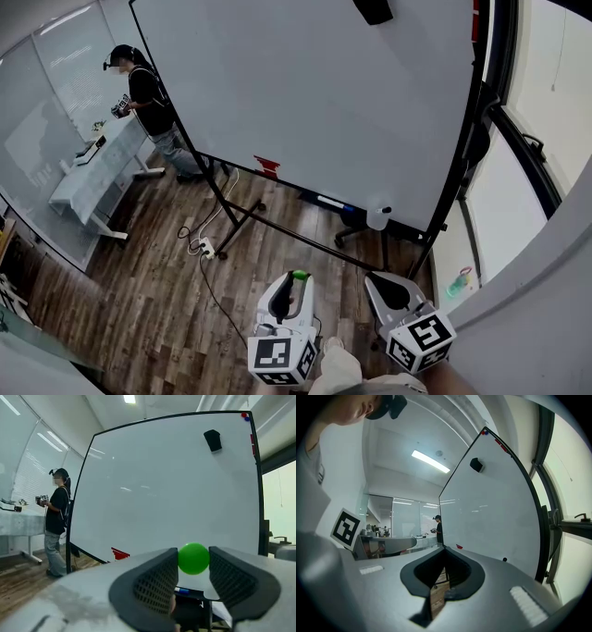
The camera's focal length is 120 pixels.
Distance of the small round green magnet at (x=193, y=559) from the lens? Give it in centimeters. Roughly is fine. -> 10 cm
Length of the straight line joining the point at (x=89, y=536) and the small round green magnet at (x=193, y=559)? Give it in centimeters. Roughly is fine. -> 79 cm
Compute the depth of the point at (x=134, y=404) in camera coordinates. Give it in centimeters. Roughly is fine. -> 186 cm
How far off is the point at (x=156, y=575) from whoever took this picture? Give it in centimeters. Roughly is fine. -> 8 cm
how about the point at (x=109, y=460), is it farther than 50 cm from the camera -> yes
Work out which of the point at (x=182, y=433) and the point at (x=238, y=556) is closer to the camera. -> the point at (x=238, y=556)
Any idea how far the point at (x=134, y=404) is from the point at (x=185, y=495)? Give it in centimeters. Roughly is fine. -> 256 cm
